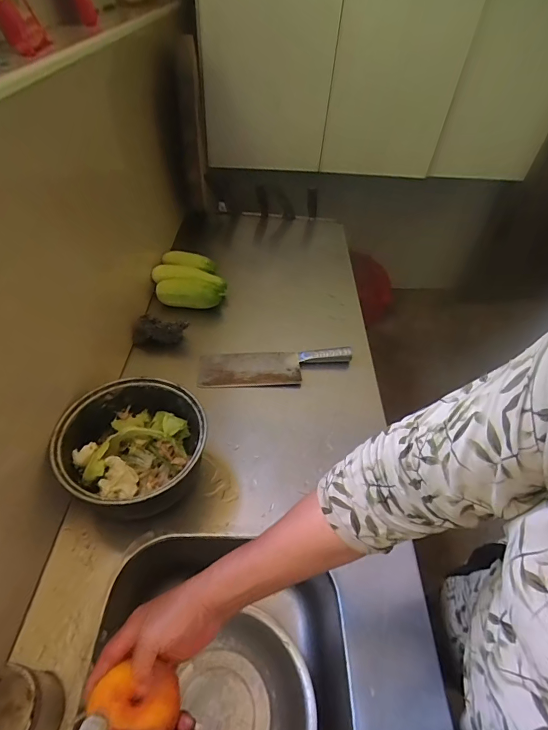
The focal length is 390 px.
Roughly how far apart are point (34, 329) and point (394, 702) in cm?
97.4

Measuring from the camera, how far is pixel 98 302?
3.075 feet

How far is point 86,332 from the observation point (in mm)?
956

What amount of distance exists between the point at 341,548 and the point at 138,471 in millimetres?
347

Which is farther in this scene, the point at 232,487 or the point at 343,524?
the point at 232,487

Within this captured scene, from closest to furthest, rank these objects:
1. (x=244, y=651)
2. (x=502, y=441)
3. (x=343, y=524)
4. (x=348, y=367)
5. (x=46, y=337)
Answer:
(x=502, y=441), (x=343, y=524), (x=244, y=651), (x=348, y=367), (x=46, y=337)

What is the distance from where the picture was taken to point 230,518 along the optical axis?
58.5cm

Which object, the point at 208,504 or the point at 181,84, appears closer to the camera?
the point at 208,504

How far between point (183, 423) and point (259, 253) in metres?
0.83

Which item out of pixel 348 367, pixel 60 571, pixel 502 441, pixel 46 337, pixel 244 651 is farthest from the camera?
pixel 46 337

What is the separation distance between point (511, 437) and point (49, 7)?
1112 mm

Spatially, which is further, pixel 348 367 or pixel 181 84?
pixel 181 84

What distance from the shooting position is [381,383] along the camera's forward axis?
5.614 ft

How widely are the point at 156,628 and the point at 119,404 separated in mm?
365

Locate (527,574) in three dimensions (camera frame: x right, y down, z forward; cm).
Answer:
(15.6, 12.9, 23.8)

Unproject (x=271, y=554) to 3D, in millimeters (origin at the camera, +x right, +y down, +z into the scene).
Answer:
(-3, 183, 373)

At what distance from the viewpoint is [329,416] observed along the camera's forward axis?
72.8 cm

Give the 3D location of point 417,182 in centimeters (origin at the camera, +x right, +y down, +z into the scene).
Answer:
(52.7, -66.9, 141.5)

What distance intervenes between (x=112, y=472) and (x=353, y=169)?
4.172ft

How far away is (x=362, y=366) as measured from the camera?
2.716ft

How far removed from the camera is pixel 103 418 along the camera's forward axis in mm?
632

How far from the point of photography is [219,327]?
0.97m

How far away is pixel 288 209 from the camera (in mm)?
1246
